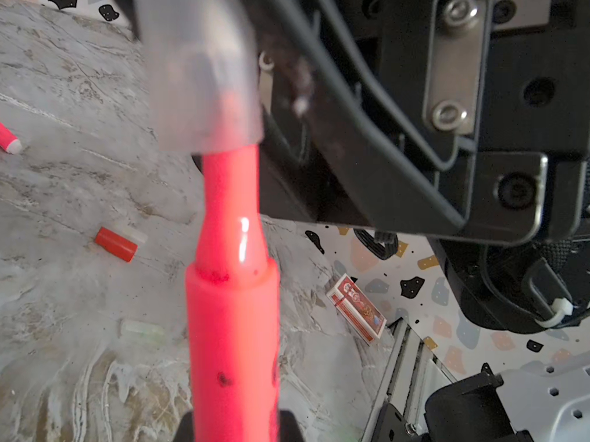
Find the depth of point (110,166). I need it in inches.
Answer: The camera is 17 in from point (110,166).
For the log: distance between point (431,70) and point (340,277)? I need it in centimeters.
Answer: It's about 57 cm.
